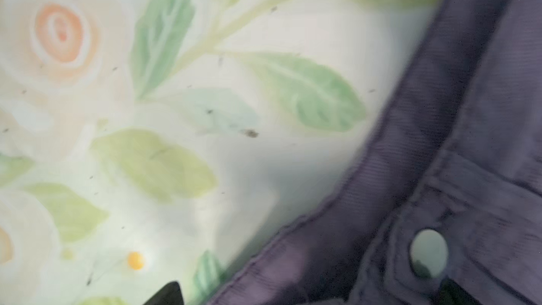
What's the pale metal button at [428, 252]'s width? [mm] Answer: 15 millimetres.
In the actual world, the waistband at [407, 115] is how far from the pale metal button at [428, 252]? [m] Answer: 0.053 metres.
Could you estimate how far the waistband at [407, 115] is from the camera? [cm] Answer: 10.9 centimetres.
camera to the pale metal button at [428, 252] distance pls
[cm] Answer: 10.3 centimetres.
